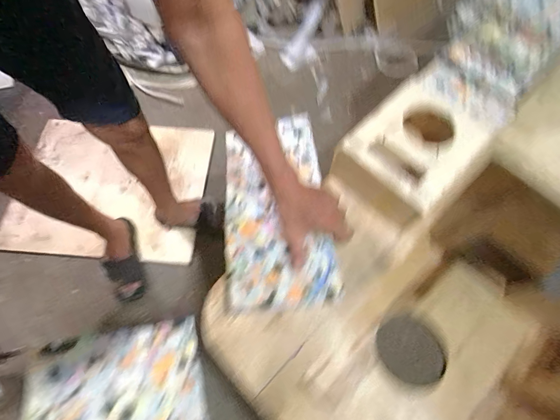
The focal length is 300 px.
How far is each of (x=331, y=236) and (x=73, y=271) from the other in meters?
0.895

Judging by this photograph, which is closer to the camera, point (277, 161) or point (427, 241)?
point (277, 161)

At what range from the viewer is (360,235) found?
0.547 metres

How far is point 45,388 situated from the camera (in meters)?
0.289

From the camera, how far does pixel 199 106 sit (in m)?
1.216

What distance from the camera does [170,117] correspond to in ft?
4.063

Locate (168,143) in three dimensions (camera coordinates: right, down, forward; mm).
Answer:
(-410, -242, 1091)

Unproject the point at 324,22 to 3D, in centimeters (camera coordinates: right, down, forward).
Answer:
(20.2, -85.0, 135.4)

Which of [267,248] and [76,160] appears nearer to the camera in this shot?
[267,248]

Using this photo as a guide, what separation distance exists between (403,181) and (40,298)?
3.557 feet

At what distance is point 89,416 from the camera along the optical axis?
0.298 m

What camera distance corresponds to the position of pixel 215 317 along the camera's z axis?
0.477 metres

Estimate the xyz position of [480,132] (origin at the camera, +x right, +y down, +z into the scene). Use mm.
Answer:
(325, -126, 484)

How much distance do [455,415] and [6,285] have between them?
1547 mm

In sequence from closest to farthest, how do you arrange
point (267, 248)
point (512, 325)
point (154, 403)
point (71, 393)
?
point (71, 393) < point (154, 403) < point (267, 248) < point (512, 325)

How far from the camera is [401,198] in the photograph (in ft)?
1.470

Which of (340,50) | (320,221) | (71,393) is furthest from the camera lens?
(340,50)

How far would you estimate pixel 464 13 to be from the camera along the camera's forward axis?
57.4 centimetres

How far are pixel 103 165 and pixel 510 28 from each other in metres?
1.190

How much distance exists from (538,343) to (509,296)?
149 mm

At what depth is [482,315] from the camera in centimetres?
96.5

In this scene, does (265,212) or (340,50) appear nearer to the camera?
(265,212)

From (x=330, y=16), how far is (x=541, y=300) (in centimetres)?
133.3
